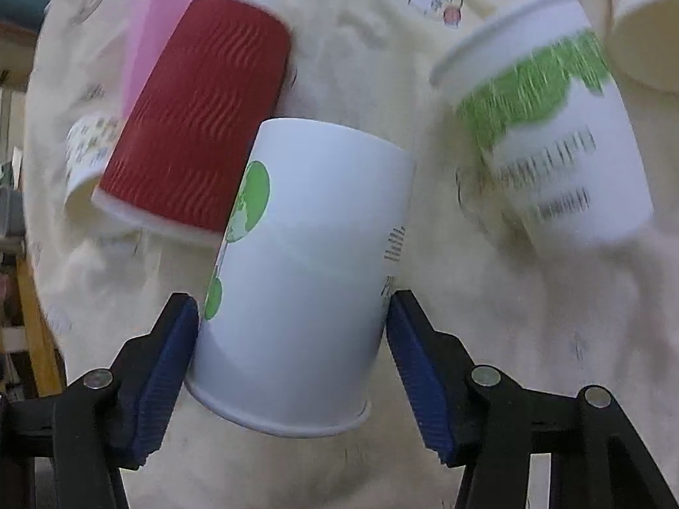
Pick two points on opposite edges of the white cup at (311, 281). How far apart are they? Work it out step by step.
Physical span ≈ 4.8 cm
Edge pixels: (217, 258), (387, 300)
Span in the image = √((387 − 217)² + (300 − 258)²) = 175 px
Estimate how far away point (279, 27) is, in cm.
19.7
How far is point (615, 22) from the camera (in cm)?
9.9
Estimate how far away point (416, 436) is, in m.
0.162
